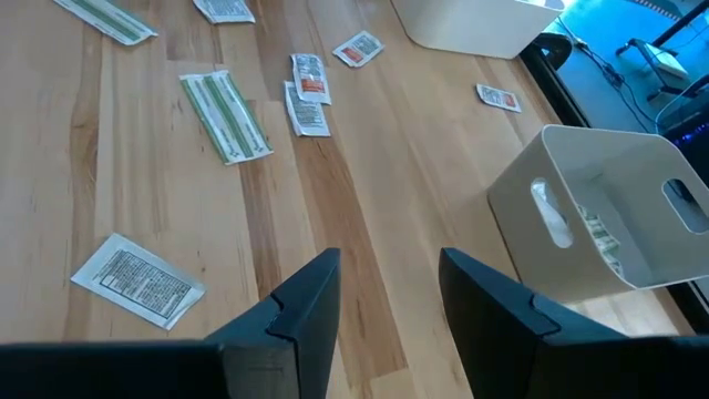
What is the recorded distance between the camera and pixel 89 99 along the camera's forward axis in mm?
248

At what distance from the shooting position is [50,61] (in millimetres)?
252

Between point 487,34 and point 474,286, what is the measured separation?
44.1cm

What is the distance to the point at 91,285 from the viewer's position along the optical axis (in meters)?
0.195

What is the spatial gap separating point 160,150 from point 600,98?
9.475 ft

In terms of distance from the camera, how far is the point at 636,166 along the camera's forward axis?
376 mm

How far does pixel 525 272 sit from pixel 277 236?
20.6cm

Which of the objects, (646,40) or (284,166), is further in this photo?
(646,40)

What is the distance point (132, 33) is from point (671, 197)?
52.8cm

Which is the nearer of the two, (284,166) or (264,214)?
(264,214)

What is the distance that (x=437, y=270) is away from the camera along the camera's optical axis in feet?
0.929

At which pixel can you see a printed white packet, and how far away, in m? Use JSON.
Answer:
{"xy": [139, 280], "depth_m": 0.205}

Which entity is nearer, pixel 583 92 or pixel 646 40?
pixel 583 92

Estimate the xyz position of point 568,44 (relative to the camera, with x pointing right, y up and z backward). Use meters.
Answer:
(0.295, 0.221, -0.507)

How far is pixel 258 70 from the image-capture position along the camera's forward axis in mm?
319

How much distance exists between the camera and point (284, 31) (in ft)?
1.171

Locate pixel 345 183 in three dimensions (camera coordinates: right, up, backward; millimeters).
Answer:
(-14, 13, -293)

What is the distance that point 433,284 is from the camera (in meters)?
0.276
